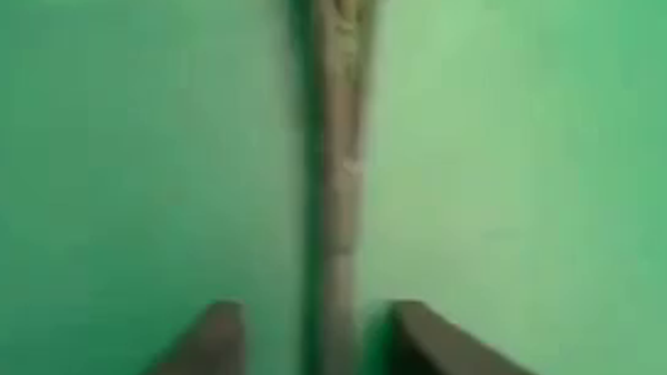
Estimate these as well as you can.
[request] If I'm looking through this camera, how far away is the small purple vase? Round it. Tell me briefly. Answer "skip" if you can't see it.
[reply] skip
[request] How much is the distance from the stem at [334, 67] to the spot at [204, 30]? Round it. Tell me briefly. Answer "skip" if you can't see it.
[reply] The distance is about 2 cm.
